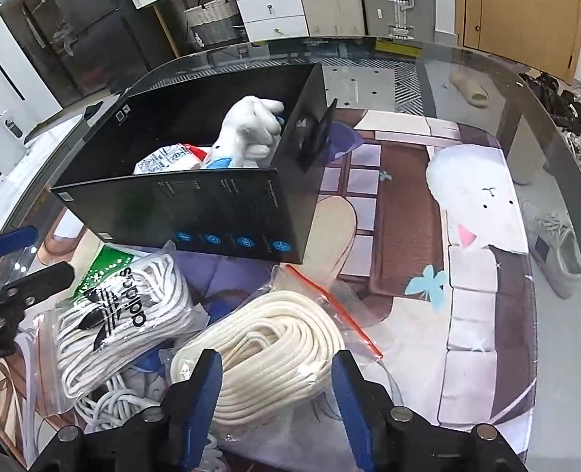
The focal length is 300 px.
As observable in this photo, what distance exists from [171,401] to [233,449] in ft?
0.232

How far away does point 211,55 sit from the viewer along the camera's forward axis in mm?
525

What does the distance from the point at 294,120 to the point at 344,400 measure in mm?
119

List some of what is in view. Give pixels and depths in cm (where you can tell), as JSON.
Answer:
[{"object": "white laces", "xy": [117, 332]}, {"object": "black box", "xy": [214, 213], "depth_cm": 14.8}, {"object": "glass table", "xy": [564, 152]}]

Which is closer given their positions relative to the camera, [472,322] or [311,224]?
[472,322]

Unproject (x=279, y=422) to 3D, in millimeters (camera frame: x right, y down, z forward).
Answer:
(-4, 89, 123)

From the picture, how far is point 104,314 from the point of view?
0.451 feet

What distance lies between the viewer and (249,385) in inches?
4.71

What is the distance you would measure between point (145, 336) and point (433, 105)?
1.196 metres

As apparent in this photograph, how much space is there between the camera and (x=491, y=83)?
3.540ft

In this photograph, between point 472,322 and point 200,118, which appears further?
point 200,118

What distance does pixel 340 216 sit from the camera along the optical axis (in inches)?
7.45

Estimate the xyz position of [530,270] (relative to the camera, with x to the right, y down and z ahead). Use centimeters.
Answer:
(15.3, 1.4, 14.4)

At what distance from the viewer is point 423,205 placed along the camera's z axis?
0.605ft

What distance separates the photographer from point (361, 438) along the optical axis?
0.215ft

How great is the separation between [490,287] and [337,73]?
1.342 metres

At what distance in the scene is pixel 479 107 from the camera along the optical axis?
95.5 centimetres
